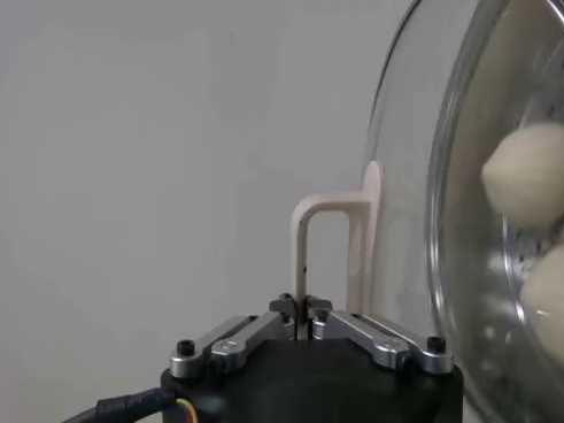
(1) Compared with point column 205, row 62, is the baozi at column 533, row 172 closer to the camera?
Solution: yep
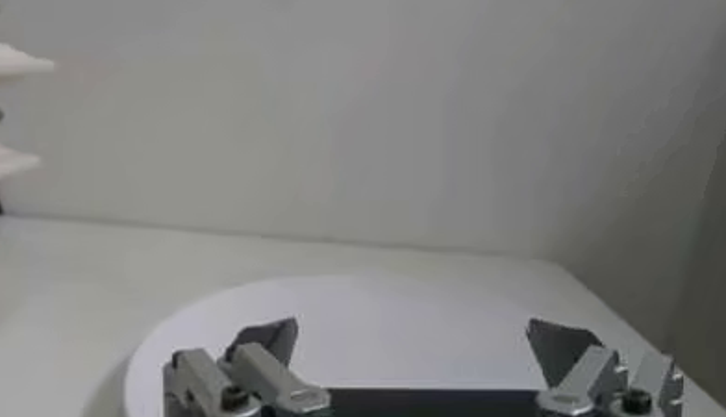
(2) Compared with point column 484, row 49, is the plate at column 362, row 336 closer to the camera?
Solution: yep
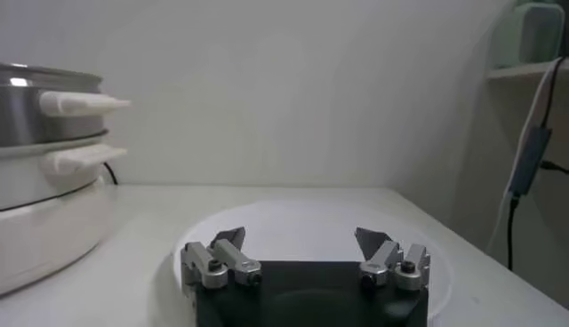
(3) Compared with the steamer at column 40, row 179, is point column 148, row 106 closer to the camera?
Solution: nope
